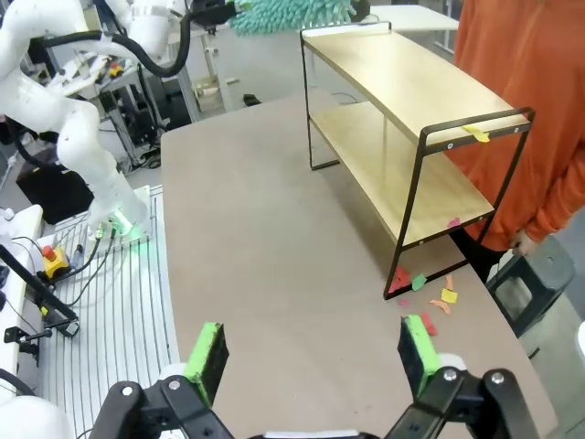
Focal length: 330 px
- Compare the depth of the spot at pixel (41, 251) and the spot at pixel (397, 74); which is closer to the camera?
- The spot at pixel (397, 74) sits closer.
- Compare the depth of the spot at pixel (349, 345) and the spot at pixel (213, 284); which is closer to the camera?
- The spot at pixel (349, 345) sits closer.
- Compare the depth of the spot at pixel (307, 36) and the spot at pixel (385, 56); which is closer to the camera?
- The spot at pixel (385, 56) sits closer.
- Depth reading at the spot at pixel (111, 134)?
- It's roughly 2.339m from the lens.
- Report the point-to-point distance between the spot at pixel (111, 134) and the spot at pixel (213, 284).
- Close to 2.236m.
